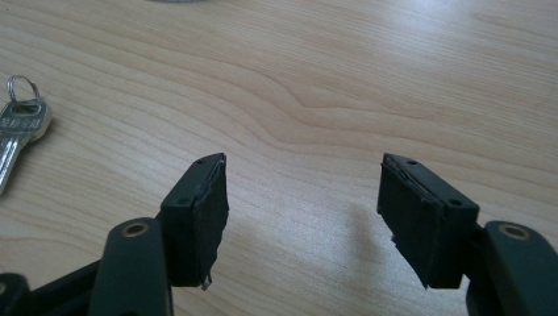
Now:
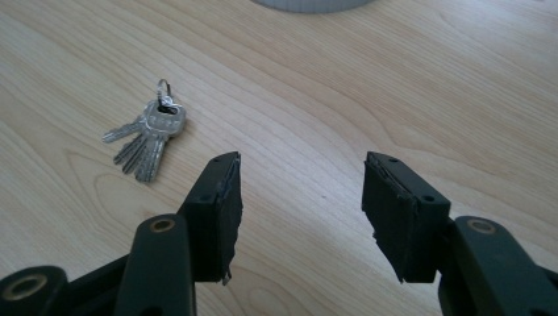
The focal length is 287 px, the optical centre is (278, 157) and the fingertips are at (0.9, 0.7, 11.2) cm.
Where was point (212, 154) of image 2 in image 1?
[87, 154]
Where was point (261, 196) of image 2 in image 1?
[146, 190]
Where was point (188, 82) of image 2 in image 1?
[64, 82]
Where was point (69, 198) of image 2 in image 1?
out of view
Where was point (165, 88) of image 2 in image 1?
[28, 88]
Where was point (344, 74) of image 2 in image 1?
[240, 48]
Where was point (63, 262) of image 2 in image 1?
out of view
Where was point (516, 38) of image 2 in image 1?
out of view
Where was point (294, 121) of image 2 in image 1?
[185, 102]
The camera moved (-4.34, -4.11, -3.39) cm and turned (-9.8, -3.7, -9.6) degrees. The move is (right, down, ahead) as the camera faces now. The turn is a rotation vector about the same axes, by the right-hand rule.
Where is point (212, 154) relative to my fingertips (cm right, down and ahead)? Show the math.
Same point in image 1: (87, 154)
Lens distortion: small
Without the rotation = (87, 154) rotated by (9.8, 3.7, 9.6) degrees = (115, 76)
Parallax in x = 115 − 212 = -97 px
Pixels from centre = 115 − 278 = -163 px
Depth = (focal length × move right − pixels from centre × move ahead) ÷ parallax = (287 × (-4.34) − (-163) × (-3.39)) ÷ (-97) = (-1245.58 − 552.57) ÷ (-97) = -1798.15 ÷ (-97) = 18.5 cm
Right of the camera = (x − centre x) × depth ÷ focal length = (212 − 278) × 18.5 ÷ 287 = -4.3 cm
Down from the camera = (y − centre y) × depth ÷ focal length = (154 − 157) × 18.5 ÷ 287 = -0.2 cm
From the fingertips = (right, down, depth) − fingertips = (-4.3, -0.2, 18.5) − (0.9, 0.7, 11.2) = (-5.2, -0.9, 7.3) cm
Between the fingers? no
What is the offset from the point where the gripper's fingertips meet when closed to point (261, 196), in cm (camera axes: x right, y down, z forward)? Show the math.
Same point in image 1: (146, 190)
Lens distortion: small
Without the rotation = (146, 190) rotated by (9.8, 3.7, 9.6) degrees = (168, 120)
Parallax in x = 168 − 261 = -93 px
Pixels from centre = 168 − 278 = -110 px
Depth = (focal length × move right − pixels from centre × move ahead) ÷ parallax = (287 × (-4.34) − (-110) × (-3.39)) ÷ (-93) = (-1245.58 − 372.9) ÷ (-93) = -1618.48 ÷ (-93) = 17.4 cm
Right of the camera = (x − centre x) × depth ÷ focal length = (261 − 278) × 17.4 ÷ 287 = -1.0 cm
Down from the camera = (y − centre y) × depth ÷ focal length = (196 − 157) × 17.4 ÷ 287 = 2.4 cm
From the fingertips = (right, down, depth) − fingertips = (-1.0, 2.4, 17.4) − (0.9, 0.7, 11.2) = (-1.9, 1.7, 6.2) cm
Between the fingers? no
